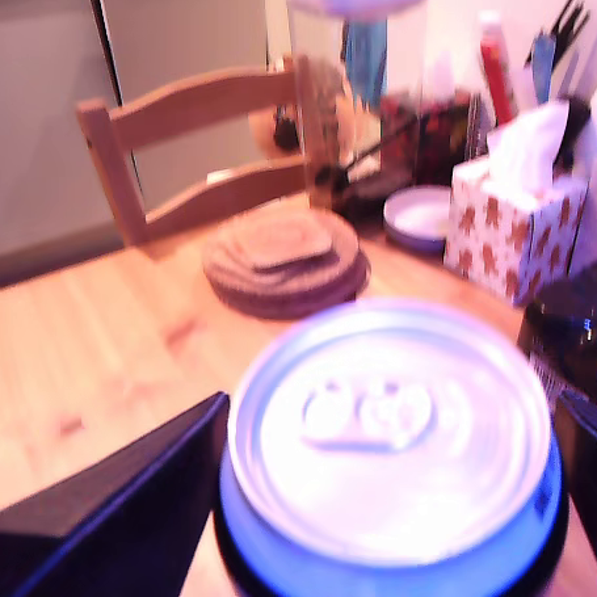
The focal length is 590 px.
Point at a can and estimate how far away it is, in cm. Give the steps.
Pixel: (391, 466)
Endpoints: (227, 450), (555, 446)
Apparent size = sqrt((555 - 227)^2 + (450 - 446)^2) = 328 px
True size ≈ 5.5 cm
Distance from the camera = focal length * true size / apparent size = 590 * 5.5 / 328 = 9.9 cm
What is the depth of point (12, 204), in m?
1.794
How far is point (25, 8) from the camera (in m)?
1.566
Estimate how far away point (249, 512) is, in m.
0.094
